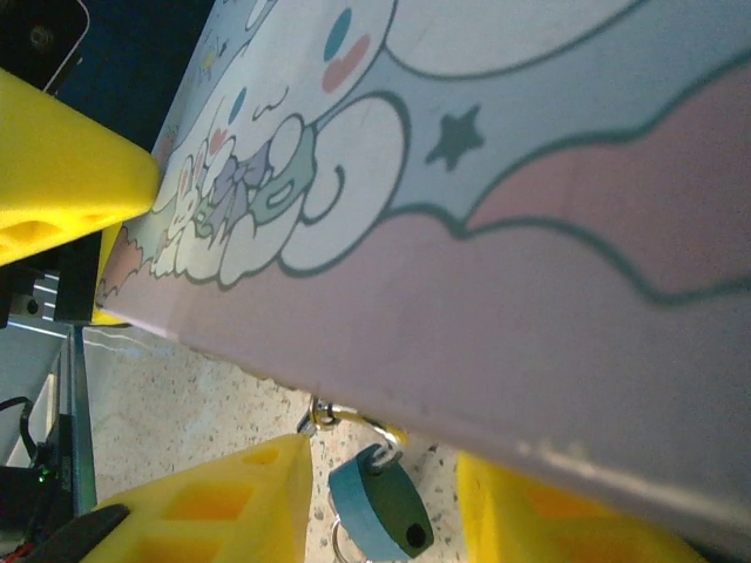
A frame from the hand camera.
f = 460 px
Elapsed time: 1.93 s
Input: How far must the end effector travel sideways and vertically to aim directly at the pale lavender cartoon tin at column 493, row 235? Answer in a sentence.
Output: To face the pale lavender cartoon tin at column 493, row 235 head-on, the hand should translate 0.006 m to the right and 0.062 m up.
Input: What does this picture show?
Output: It shows a close-up of a pastel box-like object with cartoon characters on it, with a blue-green tag on a metal ring below it and yellow gripper fingers around the edges.
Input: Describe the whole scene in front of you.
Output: A pastel object decorated with white cartoon characters, clouds and a star fills the upper part of the view, tilted at an angle. Beneath it, a blue-green tag hangs from or lies by a metal clasp over a pale speckled surface. Yellow gripper fingers show at the left and bottom, with dark equipment and a cable at the far left.
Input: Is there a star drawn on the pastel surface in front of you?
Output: Yes, a dark one.
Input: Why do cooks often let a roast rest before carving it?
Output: Resting helps the meat hold on to more of its juices when it is cut.
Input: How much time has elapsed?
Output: The elapsed time is 1.93 s.
